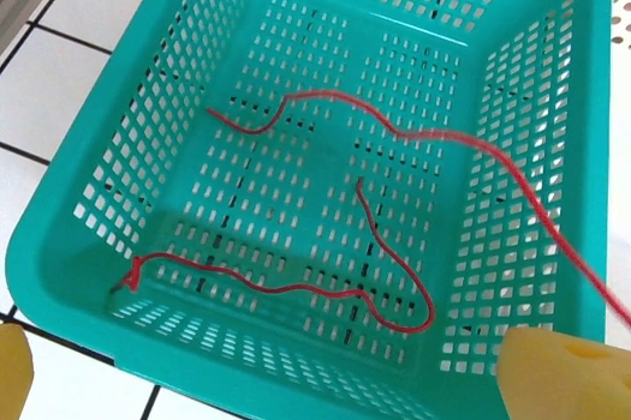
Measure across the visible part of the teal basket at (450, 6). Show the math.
Real size ≈ 26.3 cm
Edges: (113, 55), (605, 248)
Apparent size = √((605 - 113)² + (248 - 55)²) = 529 px
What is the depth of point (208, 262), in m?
0.312
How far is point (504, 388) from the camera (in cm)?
9.4
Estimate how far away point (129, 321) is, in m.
0.205
